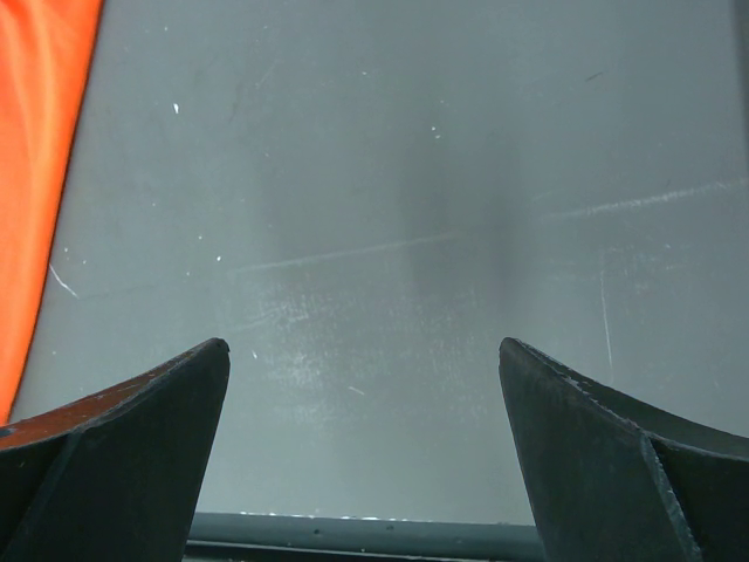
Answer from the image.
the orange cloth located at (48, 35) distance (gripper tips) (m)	0.365
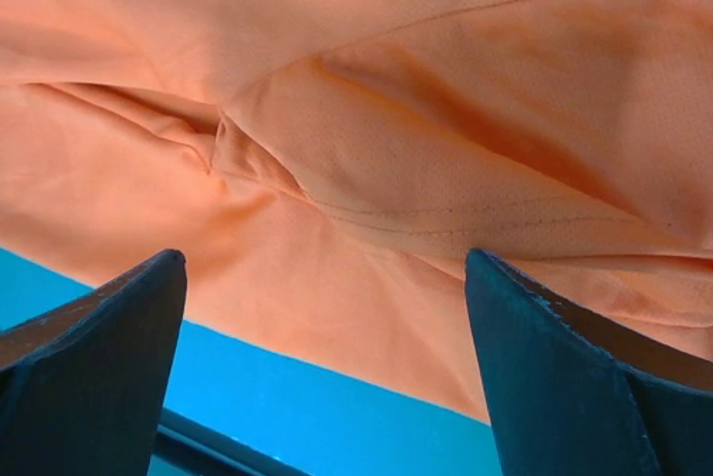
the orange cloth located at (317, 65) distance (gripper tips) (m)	0.077
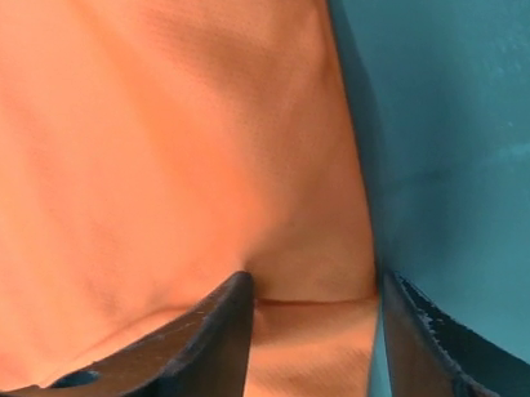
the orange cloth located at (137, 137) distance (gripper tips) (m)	0.069
